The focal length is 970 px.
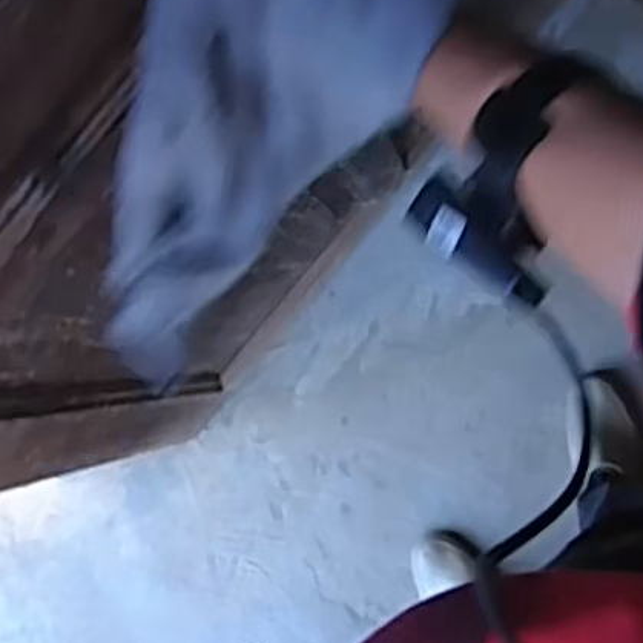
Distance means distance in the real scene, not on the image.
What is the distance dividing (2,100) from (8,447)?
0.349 meters

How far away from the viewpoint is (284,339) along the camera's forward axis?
124.2cm

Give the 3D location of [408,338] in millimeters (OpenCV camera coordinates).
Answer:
(110, 21, 1227)

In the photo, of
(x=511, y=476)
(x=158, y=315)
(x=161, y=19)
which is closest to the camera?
(x=161, y=19)

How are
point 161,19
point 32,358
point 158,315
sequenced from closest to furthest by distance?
point 161,19 < point 158,315 < point 32,358

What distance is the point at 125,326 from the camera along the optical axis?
566mm

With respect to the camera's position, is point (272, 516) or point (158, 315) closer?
point (158, 315)

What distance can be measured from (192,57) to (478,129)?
0.467 feet

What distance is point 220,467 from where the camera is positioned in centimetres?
127.1

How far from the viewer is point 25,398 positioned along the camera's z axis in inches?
27.62

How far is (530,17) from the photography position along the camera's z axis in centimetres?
106.4

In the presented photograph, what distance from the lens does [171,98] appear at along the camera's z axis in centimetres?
47.6

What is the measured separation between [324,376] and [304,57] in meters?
0.801

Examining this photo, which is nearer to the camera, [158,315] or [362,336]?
[158,315]

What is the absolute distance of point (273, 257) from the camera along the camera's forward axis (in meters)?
0.994

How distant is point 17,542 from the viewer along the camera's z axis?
1.287 metres

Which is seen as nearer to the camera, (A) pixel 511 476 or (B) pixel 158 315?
(B) pixel 158 315

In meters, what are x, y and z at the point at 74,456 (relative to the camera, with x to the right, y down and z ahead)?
(-0.216, 0.118, 0.862)

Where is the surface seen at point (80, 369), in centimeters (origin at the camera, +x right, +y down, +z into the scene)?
(-18.5, 3.6, 75.4)

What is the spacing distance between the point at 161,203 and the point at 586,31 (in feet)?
2.743

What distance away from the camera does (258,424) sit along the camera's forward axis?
49.59 inches

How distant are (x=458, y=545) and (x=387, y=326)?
0.283 meters

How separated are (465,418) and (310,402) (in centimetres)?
19.6
